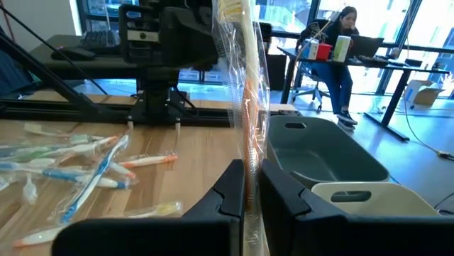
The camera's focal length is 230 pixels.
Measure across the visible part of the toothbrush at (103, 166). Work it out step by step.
Physical size: about 17.3 cm
Edges: (62, 222), (127, 135)
Apparent size = sqrt((127 - 62)^2 + (222 - 135)^2) = 109 px
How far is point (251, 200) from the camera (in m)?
0.091
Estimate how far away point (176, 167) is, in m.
0.411
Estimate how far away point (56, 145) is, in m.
0.391
